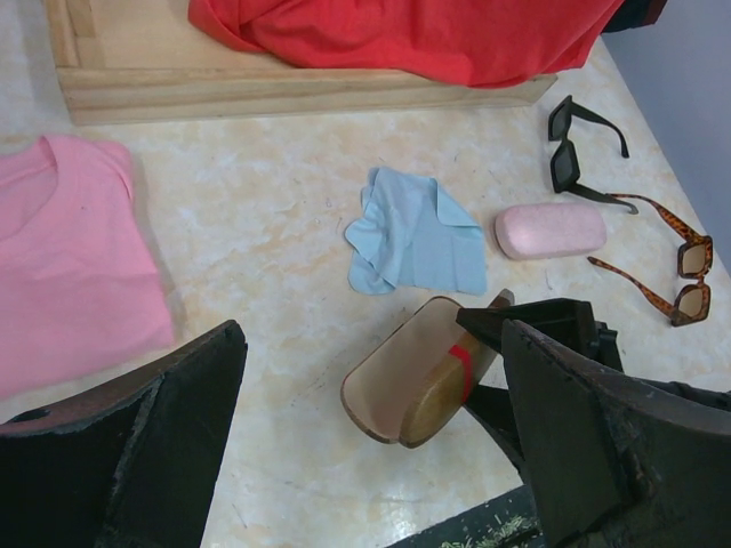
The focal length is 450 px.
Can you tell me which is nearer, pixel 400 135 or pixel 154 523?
pixel 154 523

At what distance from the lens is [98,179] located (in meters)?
0.349

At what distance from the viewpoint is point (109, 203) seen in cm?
34.8

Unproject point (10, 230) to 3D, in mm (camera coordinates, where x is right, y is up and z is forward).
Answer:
(-264, 33, 323)

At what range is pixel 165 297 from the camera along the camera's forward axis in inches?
13.27

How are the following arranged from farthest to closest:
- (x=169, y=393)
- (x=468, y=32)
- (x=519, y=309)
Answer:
(x=468, y=32) → (x=519, y=309) → (x=169, y=393)

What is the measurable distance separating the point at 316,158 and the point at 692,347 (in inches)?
20.97

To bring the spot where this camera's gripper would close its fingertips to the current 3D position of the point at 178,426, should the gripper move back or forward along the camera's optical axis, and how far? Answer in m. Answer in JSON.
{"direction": "back", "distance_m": 0.050}

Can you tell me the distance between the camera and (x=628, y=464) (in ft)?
0.244

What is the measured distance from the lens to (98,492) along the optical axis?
7.1 cm

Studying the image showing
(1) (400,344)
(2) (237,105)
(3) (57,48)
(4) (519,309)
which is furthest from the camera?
(2) (237,105)

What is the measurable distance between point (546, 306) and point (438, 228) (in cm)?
21.2

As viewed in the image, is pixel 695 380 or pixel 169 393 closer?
pixel 169 393

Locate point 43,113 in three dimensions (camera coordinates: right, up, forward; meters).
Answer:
(-0.282, 0.139, 0.380)

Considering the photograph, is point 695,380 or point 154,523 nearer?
point 154,523

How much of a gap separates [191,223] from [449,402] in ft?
0.881

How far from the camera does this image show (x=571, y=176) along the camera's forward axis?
21.82 inches

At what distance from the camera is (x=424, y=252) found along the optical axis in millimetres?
473

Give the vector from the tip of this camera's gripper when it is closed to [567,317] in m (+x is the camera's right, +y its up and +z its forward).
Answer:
(0.123, -0.008, 0.132)

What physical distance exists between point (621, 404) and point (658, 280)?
623 mm

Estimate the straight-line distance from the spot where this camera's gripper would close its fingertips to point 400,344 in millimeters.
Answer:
184

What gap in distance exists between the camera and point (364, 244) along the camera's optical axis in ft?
1.462

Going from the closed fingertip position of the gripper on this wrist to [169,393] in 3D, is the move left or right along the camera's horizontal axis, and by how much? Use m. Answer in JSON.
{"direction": "left", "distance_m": 0.044}

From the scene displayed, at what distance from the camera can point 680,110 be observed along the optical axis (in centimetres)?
76.1

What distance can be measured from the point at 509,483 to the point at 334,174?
34.9cm

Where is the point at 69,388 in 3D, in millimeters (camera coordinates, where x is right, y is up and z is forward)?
(-216, -82, 316)

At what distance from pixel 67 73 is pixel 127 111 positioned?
5.2cm
